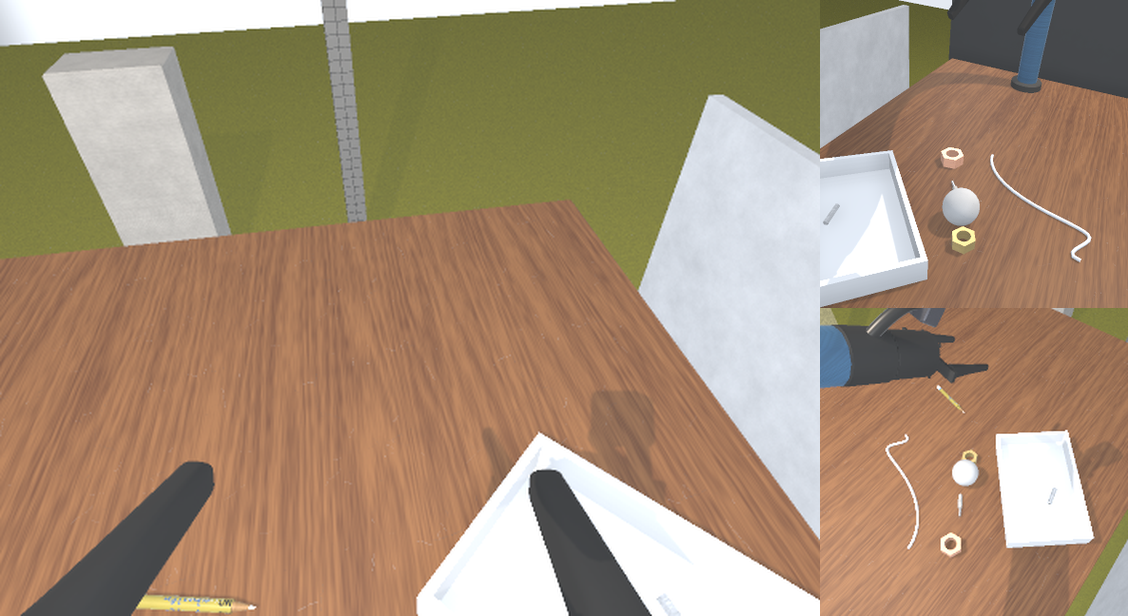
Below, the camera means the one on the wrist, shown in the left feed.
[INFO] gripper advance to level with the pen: 8.3in
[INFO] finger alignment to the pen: 5.9in to the left, 8.9in down
